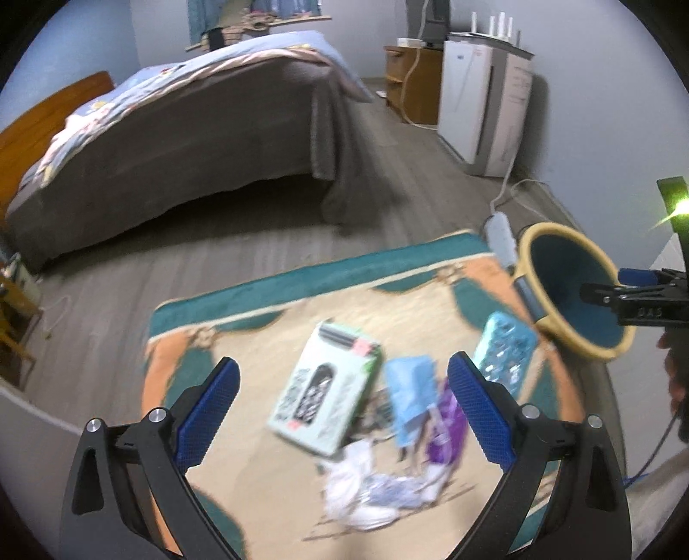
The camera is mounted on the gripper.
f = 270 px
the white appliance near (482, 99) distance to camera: 68.7 cm.
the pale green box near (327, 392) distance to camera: 23.4 cm.
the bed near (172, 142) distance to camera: 55.2 cm.
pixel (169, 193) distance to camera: 66.6 cm.
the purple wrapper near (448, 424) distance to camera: 20.3 cm.
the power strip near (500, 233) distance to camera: 64.6 cm.
